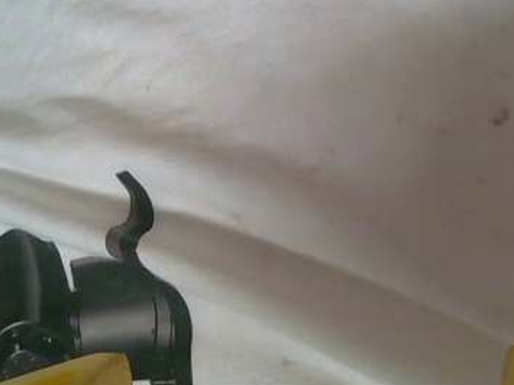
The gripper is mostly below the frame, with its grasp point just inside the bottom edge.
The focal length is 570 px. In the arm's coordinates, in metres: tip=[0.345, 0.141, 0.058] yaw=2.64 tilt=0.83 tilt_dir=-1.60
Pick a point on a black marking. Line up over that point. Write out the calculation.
Black marking: at (500, 117)
Spot straight below the gripper: (400, 361)
Offset right in the picture ≈ 0.027 m
Offset up in the picture ≈ 0.054 m
Picture right, in the arm's axes = (cos(yaw), sin(yaw)) = (cos(2.64), sin(2.64)) = (-0.877, 0.481)
Picture up, in the arm's axes = (-sin(yaw), cos(yaw)) = (-0.481, -0.877)
Move = offset right × picture right + offset up × picture up = 0.027 × (-0.877, 0.481) + 0.054 × (-0.481, -0.877) = (-0.050, -0.034) m
Target = tip + move = (0.345, 0.141) + (-0.050, -0.034) = (0.295, 0.107) m
Length of the move = √((-0.050)² + (-0.034)²) = 0.060 m
Lined up to begin with (within 0.02 m)? 0.060 ≥ 0.02, so no
